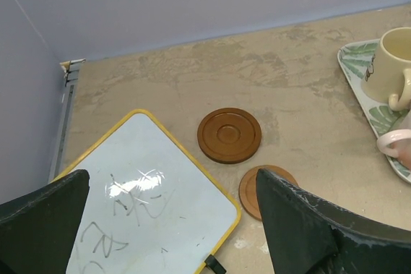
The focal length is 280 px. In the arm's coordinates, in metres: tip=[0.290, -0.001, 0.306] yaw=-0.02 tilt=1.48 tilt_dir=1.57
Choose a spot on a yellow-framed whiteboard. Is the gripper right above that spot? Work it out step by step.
Yellow-framed whiteboard: pixel (140, 220)
Spot straight below the gripper: (209, 268)
Gap right in the image ~ -0.080 m
Gap up in the image ~ 0.049 m
Image right, in the arm's axes = (cos(yaw), sin(yaw)) = (cos(-0.02), sin(-0.02)) = (1.000, -0.020)
Image up, in the arm's axes = (-sin(yaw), cos(yaw)) = (0.020, 1.000)
Move = gap right * image right + gap up * image up = -0.080 * (1.000, -0.020) + 0.049 * (0.020, 1.000) = (-0.079, 0.051) m
Goal = tip + move = (0.290, -0.001) + (-0.079, 0.051) = (0.211, 0.050) m
Distance to move = sqrt((-0.079)**2 + 0.051**2) = 0.094 m
Lined up (within 0.02 m)? 0.094 >= 0.02, so no
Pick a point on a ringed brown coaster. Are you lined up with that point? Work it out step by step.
Ringed brown coaster: pixel (229, 134)
Spot straight below the gripper: (209, 268)
Gap right in the image ~ 0.043 m
Gap up in the image ~ 0.215 m
Image right, in the arm's axes = (cos(yaw), sin(yaw)) = (cos(-0.02), sin(-0.02)) = (1.000, -0.020)
Image up, in the arm's axes = (-sin(yaw), cos(yaw)) = (0.020, 1.000)
Move = gap right * image right + gap up * image up = 0.043 * (1.000, -0.020) + 0.215 * (0.020, 1.000) = (0.047, 0.214) m
Goal = tip + move = (0.290, -0.001) + (0.047, 0.214) = (0.337, 0.213) m
Distance to move = sqrt(0.047**2 + 0.214**2) = 0.219 m
Lined up (within 0.02 m)? 0.219 >= 0.02, so no
